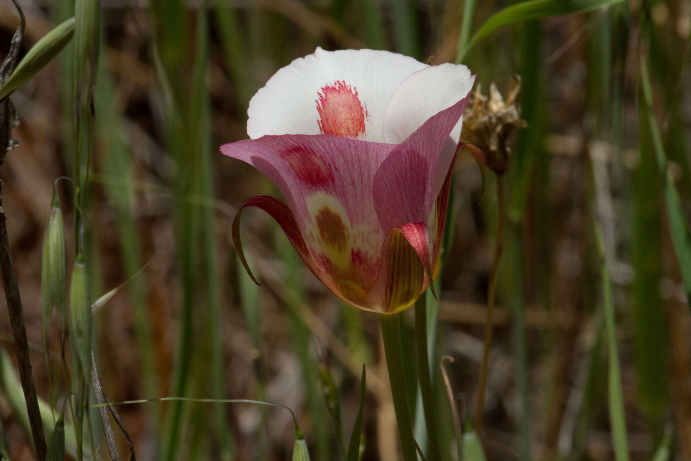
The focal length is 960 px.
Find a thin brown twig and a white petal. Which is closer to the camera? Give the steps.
Thin brown twig: at (489, 305), depth ≈ 19.0 cm
White petal: at (330, 95), depth ≈ 15.9 cm
Depths: 15.9 < 19.0
Closer to the camera: white petal
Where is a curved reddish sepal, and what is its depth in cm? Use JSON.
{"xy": [284, 225], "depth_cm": 15.9}
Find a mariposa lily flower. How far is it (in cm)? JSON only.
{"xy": [359, 168], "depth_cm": 14.7}
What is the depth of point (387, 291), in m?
0.152
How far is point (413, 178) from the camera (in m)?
0.145
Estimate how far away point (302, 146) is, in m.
0.143
